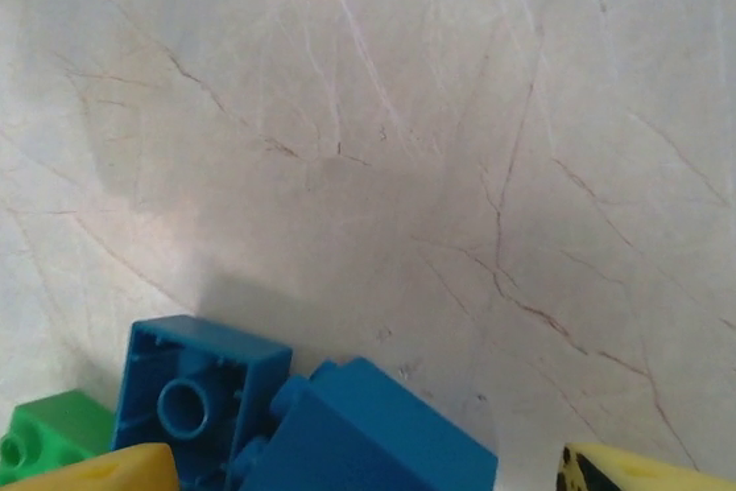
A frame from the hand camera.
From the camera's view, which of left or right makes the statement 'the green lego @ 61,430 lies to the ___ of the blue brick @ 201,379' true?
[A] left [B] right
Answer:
A
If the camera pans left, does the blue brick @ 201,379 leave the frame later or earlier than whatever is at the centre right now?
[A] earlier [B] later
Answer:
B
